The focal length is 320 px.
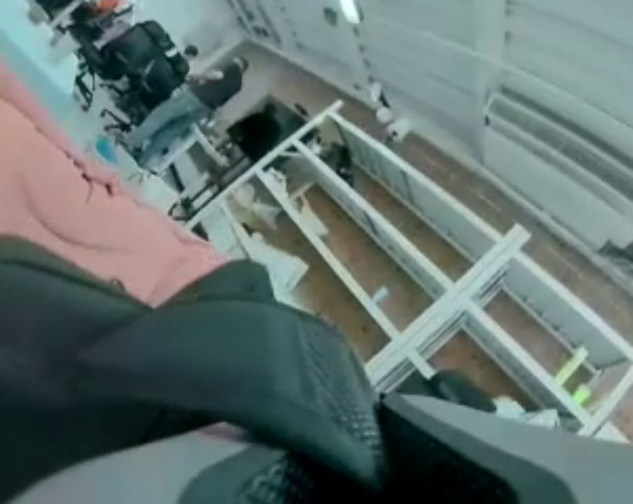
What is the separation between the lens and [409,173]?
7.530 feet

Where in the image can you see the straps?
[305,379]

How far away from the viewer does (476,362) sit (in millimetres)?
2049

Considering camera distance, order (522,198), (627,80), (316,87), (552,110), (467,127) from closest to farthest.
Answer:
1. (627,80)
2. (552,110)
3. (522,198)
4. (467,127)
5. (316,87)

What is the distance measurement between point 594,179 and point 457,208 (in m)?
0.952

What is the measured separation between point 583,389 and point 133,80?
4.953 meters

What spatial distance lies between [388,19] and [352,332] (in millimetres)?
3045

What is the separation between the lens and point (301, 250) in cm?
307.5

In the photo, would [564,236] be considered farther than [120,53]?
No

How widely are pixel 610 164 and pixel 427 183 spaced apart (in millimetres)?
1261

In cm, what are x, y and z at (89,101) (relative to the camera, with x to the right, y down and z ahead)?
(-258.3, -163.2, 305.3)

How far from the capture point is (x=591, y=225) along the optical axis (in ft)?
5.938

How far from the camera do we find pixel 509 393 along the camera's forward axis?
186.0 centimetres

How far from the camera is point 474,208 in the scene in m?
2.613

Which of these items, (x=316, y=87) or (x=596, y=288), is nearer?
(x=596, y=288)

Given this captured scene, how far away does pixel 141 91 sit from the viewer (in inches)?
135.28

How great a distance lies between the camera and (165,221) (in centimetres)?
56.3

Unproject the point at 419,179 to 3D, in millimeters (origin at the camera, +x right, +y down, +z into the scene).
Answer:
(753, -540, 2228)
